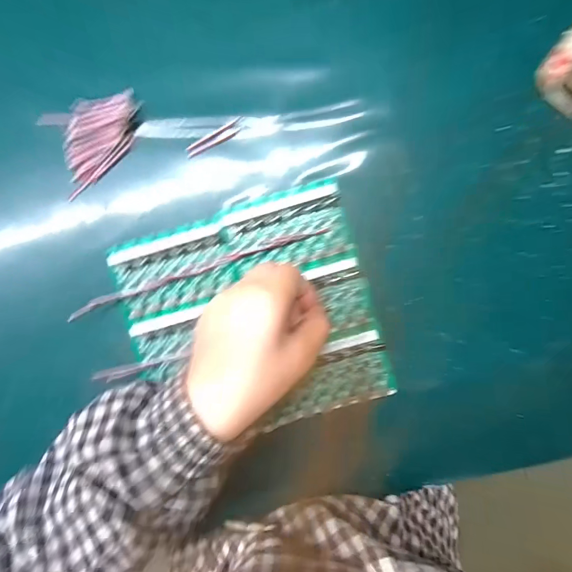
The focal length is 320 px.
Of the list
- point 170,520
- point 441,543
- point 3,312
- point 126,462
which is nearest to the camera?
point 126,462

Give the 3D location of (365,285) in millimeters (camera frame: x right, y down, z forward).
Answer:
(67, 0, 275)

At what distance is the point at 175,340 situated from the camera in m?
0.28

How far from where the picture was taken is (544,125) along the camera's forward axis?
265mm

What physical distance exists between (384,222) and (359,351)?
11.1cm

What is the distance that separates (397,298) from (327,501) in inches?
6.81

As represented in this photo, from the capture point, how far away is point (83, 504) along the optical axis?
0.20 m

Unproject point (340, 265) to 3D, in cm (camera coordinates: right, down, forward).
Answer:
(4.6, -1.7, 27.2)

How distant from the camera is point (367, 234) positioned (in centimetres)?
27.4

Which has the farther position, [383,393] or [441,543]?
[441,543]

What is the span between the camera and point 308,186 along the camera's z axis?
27.1 centimetres

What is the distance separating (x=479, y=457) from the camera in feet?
0.90

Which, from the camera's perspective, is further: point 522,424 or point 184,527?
point 522,424

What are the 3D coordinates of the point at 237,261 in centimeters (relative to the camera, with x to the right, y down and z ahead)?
(-4.2, -2.1, 27.7)

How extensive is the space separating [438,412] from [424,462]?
4.4cm

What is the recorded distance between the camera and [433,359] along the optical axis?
0.28 m

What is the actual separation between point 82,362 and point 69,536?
1.603 ft

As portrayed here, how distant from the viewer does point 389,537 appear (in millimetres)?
264

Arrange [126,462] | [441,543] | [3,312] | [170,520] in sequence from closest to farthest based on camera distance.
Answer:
[126,462], [170,520], [441,543], [3,312]

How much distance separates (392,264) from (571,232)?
15.0 centimetres

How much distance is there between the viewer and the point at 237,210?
0.27 meters

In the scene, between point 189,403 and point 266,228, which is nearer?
point 189,403

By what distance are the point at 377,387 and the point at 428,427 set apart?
0.06 meters
